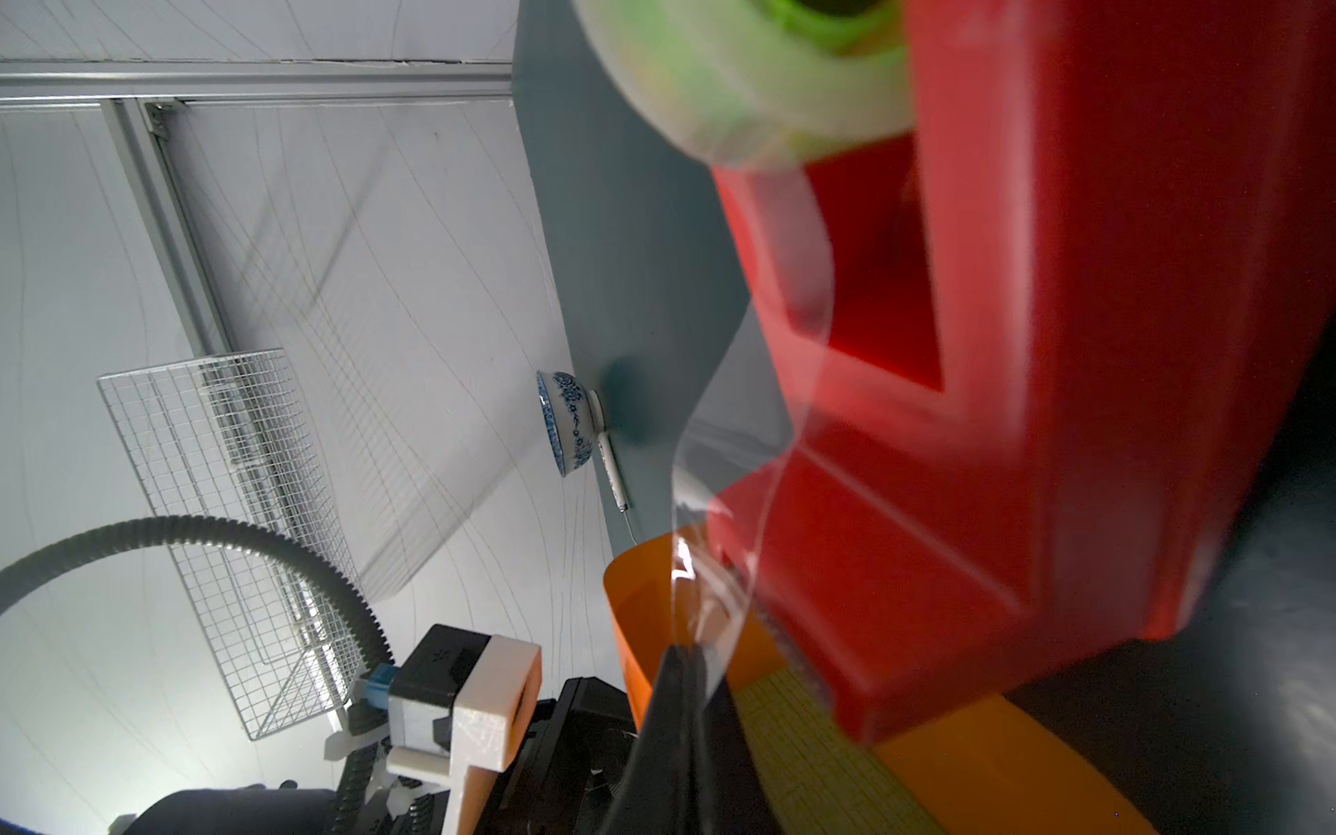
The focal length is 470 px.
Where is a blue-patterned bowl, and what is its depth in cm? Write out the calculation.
Position in the image: (568, 412)
Endpoints: (561, 372), (582, 465)
Size in the image = √((582 - 561)² + (465 - 372)²) = 95 px
True size ≈ 10.0 cm
Distance from the camera = focal length × true size / size in the image = 470 × 10.0 / 95 = 49.5 cm
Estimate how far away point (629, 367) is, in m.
0.396
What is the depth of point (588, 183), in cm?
38.8
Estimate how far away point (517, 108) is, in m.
0.622
